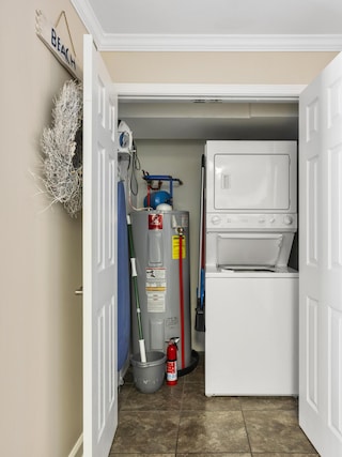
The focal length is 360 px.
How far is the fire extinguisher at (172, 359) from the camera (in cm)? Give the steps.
Edge pixels: (171, 338), (171, 386)
True size: about 39.6 cm
Size in the image = 386 - 338 = 48 px
Distance = focal length * true size / size in the image = 360 * 39.6 / 48 = 297.0 cm
